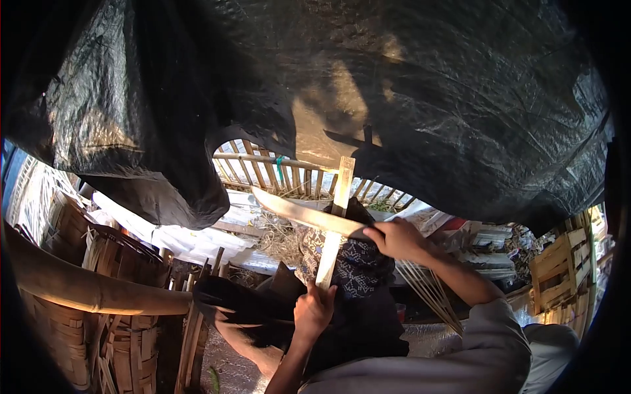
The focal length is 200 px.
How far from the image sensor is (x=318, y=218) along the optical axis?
0.39 meters

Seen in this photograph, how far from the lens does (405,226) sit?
1.146ft

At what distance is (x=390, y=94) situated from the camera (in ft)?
1.70

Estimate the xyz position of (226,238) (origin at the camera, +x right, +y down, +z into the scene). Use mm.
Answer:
(-574, 339, 1248)

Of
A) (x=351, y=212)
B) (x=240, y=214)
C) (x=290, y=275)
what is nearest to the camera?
(x=351, y=212)

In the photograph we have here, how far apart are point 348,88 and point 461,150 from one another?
1.445 feet

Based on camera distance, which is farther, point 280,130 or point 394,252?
point 280,130

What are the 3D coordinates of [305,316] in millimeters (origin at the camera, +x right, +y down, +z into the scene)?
(-12, 245, 329)

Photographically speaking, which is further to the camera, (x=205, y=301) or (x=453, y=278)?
(x=205, y=301)

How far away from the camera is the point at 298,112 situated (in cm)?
65.4

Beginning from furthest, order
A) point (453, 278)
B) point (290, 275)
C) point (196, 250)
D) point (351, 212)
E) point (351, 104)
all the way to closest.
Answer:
1. point (196, 250)
2. point (290, 275)
3. point (351, 104)
4. point (351, 212)
5. point (453, 278)

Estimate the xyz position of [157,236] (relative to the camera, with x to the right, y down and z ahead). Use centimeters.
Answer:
(-113.3, 34.8, 113.1)

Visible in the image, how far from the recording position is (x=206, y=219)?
0.90m

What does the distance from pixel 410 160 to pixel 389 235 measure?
458 mm

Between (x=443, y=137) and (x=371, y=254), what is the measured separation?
46.3 cm

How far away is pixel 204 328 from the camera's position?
48.1 centimetres

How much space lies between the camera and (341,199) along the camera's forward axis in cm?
40.8

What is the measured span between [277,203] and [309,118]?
1.272ft

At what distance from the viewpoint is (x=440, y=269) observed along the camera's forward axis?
28.9cm

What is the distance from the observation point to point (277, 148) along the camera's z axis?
3.081 feet

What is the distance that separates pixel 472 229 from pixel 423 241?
4.080 ft

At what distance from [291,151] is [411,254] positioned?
2.298ft

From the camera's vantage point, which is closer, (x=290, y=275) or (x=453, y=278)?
(x=453, y=278)
